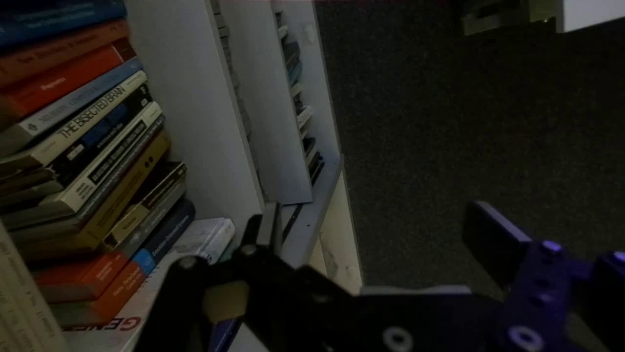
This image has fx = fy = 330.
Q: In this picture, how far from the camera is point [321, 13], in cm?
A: 122.7
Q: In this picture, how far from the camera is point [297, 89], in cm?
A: 120.2
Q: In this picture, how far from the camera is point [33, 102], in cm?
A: 38.3
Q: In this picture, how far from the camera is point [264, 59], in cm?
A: 84.5
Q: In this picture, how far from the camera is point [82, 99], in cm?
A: 44.1
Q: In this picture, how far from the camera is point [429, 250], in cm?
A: 147.3
